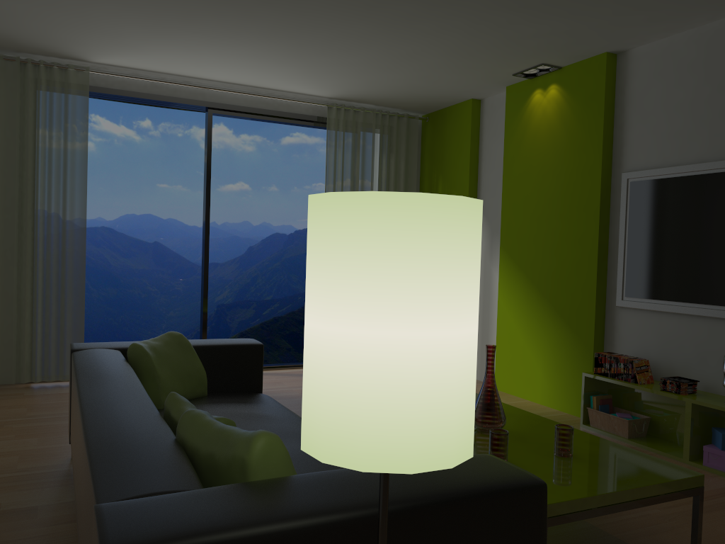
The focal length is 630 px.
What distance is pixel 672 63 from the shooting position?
408 centimetres

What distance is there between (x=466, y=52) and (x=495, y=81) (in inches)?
32.0

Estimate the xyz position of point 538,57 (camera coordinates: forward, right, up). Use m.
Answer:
(4.62, 1.30, 1.58)

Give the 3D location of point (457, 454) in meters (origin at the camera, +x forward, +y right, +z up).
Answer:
(0.93, 0.14, -0.27)

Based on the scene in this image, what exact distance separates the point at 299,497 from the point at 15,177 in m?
4.59

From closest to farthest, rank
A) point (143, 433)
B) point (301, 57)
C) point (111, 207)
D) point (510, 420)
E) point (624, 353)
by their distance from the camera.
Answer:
point (143, 433)
point (510, 420)
point (624, 353)
point (301, 57)
point (111, 207)

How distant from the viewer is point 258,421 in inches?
112

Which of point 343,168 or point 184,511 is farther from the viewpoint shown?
point 343,168

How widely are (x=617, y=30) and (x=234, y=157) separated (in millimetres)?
8897

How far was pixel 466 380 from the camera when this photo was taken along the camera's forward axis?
3.09ft

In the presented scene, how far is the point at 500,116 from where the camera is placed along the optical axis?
18.6 feet

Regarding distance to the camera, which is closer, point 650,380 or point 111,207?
point 650,380

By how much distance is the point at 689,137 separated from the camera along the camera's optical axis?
396 cm

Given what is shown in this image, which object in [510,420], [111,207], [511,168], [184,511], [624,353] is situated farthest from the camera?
[111,207]

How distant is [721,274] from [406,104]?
3.43 m

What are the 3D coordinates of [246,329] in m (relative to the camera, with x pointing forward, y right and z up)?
(12.09, -2.23, -1.11)

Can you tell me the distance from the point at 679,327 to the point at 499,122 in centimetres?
251

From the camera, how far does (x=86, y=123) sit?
513cm

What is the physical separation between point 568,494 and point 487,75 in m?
3.79

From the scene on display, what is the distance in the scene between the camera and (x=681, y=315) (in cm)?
399

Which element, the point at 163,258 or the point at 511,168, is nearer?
the point at 511,168

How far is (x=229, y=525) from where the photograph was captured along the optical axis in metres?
1.19

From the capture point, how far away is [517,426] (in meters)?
3.03
